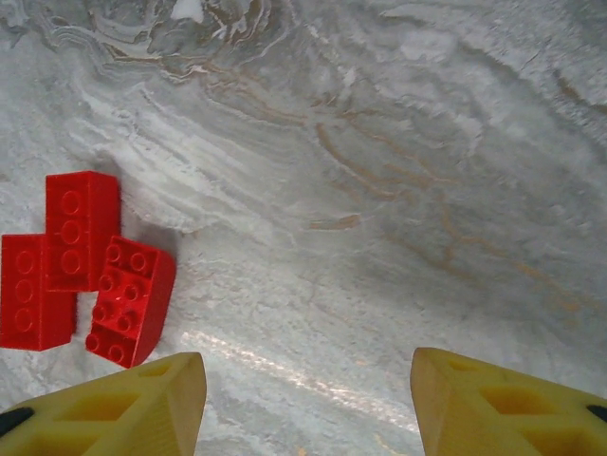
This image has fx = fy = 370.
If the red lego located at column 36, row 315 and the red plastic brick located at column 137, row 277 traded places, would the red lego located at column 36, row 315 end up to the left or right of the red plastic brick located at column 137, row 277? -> Right
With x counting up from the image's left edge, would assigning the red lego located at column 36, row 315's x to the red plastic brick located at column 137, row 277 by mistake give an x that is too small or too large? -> Too small
